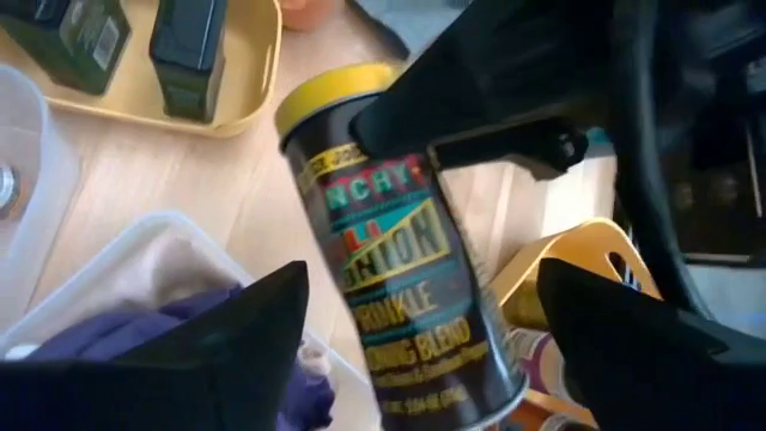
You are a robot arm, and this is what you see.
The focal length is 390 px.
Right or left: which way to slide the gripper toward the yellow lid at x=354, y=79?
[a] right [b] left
b
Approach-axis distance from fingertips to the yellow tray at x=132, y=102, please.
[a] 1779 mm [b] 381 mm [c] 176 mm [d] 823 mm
c
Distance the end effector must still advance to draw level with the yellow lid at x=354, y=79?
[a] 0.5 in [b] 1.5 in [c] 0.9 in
c
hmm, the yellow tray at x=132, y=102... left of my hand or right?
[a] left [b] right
a
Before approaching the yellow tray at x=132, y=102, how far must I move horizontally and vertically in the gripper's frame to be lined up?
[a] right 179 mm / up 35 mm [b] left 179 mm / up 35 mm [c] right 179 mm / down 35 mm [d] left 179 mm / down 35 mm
b
